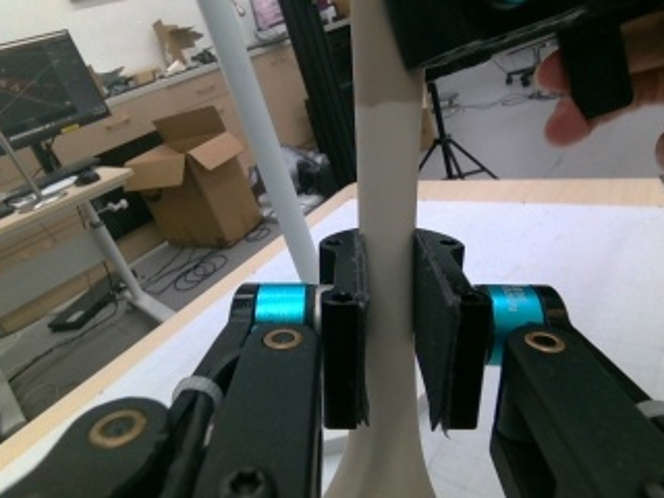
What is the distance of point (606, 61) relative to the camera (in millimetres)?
147

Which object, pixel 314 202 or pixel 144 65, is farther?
pixel 144 65

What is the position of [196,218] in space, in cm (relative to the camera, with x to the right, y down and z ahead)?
(-68.4, -15.2, 229.6)

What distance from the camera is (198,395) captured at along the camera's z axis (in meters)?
0.061

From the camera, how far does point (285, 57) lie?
10.253 ft

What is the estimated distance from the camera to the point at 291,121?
3214mm

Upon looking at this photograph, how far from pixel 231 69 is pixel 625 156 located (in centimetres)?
213.1

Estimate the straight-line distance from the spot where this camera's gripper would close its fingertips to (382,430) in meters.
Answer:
0.037

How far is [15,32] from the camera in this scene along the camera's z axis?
2.177 m

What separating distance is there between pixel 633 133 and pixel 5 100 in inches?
100.24

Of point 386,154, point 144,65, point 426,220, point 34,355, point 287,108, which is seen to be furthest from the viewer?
point 287,108

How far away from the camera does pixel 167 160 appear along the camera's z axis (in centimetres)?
209.9

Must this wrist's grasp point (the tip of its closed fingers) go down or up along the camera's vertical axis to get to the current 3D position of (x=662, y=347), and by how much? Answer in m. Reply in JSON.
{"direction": "down", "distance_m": 0.055}

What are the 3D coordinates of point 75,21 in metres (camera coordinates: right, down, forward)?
(-1.324, -1.176, 2.350)

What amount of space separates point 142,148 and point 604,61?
261.4cm

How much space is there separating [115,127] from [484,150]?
1963 mm

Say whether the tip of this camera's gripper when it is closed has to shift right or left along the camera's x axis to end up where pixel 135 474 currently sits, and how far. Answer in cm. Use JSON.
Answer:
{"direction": "left", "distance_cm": 3.3}

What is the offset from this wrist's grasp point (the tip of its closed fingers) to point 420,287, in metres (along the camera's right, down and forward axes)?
(0.005, 0.000, -0.025)

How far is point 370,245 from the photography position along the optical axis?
0.091 meters

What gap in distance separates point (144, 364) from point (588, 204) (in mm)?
475

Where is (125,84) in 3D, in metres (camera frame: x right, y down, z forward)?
(-1.127, -0.902, 2.483)

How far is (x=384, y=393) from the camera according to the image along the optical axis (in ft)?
0.312

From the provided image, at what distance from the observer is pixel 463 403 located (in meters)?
0.075

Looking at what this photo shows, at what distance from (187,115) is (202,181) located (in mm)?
414

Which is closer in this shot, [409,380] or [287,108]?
[409,380]

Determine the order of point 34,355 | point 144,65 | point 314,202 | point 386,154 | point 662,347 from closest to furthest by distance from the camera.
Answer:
point 386,154
point 662,347
point 34,355
point 314,202
point 144,65

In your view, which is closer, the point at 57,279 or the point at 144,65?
the point at 57,279
